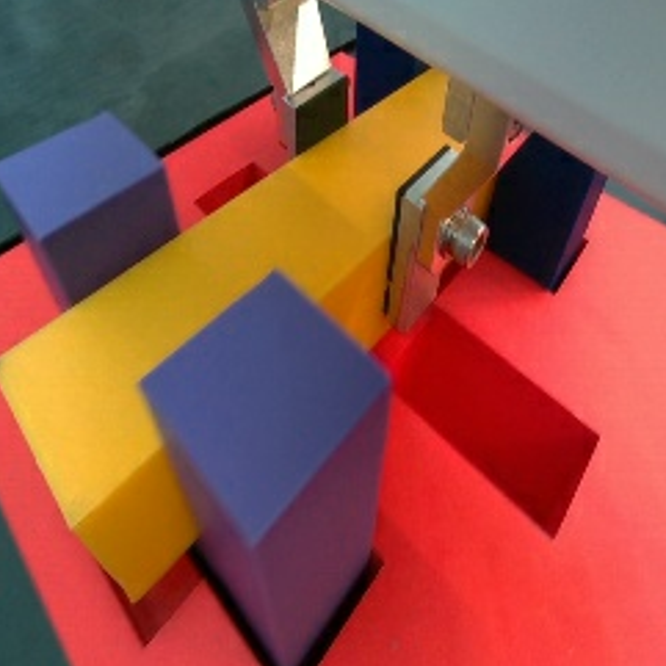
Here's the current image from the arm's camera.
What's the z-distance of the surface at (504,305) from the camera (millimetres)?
roughly 158 mm

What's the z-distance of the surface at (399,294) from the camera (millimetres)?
roughly 123 mm

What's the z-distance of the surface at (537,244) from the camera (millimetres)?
roughly 157 mm

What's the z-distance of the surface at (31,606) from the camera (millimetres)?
roughly 153 mm

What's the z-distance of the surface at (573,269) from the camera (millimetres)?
roughly 168 mm

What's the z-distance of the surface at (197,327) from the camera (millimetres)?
roughly 96 mm

